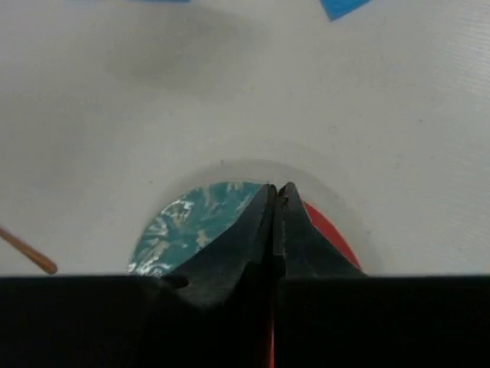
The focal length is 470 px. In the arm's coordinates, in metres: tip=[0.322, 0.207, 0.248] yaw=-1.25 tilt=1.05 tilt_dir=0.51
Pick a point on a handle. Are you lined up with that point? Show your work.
Handle: at (14, 242)
Spot straight below the gripper: (381, 198)
Offset right in the image ≈ -0.366 m
Offset up in the image ≈ -0.040 m
Image right, in the arm's axes = (cos(yaw), sin(yaw)) = (cos(-1.25), sin(-1.25)) = (0.315, -0.949)
Image up, in the arm's axes = (-sin(yaw), cos(yaw)) = (0.949, 0.315)
Move = offset right × image right + offset up × image up = -0.366 × (0.315, -0.949) + (-0.040) × (0.949, 0.315) = (-0.153, 0.335) m
Target = tip + move = (0.322, 0.207) + (-0.153, 0.335) = (0.169, 0.542) m
Distance to move = √((-0.153)² + 0.335²) = 0.368 m
Lined up (within 0.02 m)? 0.368 ≥ 0.02, so no
